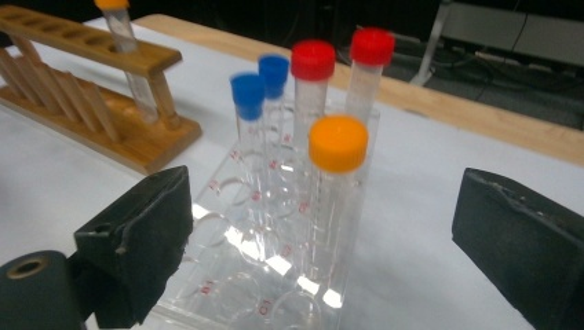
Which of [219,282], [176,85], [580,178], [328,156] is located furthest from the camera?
[176,85]

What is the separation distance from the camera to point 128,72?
0.747 ft

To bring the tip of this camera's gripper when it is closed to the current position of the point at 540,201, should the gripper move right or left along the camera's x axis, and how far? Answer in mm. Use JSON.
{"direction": "right", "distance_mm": 49}

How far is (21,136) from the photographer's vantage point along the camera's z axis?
0.293 metres

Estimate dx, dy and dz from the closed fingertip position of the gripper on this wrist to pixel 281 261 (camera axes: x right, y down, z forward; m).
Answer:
(-0.013, 0.033, 0.016)

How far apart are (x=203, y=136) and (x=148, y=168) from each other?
0.065m

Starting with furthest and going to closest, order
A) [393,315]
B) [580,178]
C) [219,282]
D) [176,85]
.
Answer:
[176,85] → [580,178] → [393,315] → [219,282]

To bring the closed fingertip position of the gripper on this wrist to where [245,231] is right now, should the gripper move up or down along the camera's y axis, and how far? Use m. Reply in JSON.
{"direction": "down", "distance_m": 0.022}

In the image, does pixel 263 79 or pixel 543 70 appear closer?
pixel 263 79

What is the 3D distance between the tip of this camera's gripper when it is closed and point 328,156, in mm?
17

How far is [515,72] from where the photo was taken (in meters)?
1.641

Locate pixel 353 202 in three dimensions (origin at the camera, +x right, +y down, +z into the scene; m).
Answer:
(0.045, 0.027, 0.217)

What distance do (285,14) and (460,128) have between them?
1313 millimetres

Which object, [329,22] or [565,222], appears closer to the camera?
[565,222]

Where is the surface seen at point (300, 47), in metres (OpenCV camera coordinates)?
(0.005, -0.056, 0.140)

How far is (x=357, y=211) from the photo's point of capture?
210 mm

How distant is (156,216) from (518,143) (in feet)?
1.207

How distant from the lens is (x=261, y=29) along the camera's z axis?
4.940 ft

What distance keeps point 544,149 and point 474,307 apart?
22.4 centimetres

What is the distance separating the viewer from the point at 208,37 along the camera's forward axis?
1.698 ft

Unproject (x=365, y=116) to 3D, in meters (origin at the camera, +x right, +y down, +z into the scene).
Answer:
(0.044, -0.029, 0.176)

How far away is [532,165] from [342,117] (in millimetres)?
252

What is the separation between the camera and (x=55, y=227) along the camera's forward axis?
0.218m

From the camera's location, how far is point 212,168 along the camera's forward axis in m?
0.262

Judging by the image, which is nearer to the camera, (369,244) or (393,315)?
(393,315)

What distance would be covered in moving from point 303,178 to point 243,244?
0.049m

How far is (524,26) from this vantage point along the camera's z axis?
1.239 meters
